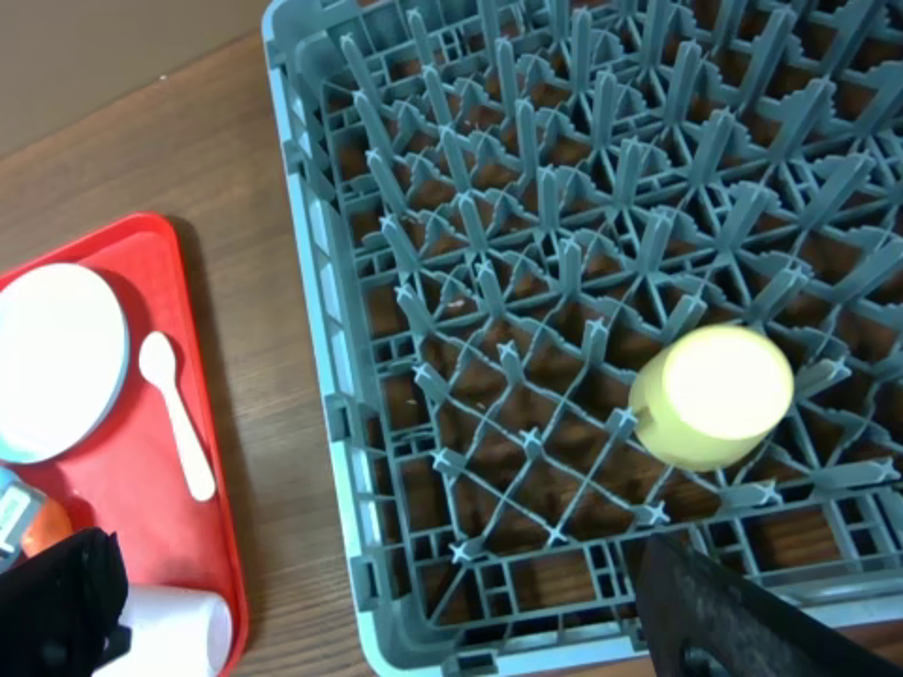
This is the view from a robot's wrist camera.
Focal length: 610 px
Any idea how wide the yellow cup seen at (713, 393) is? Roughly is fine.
Approximately 3 inches.

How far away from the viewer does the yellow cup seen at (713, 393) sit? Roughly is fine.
Approximately 12 inches.

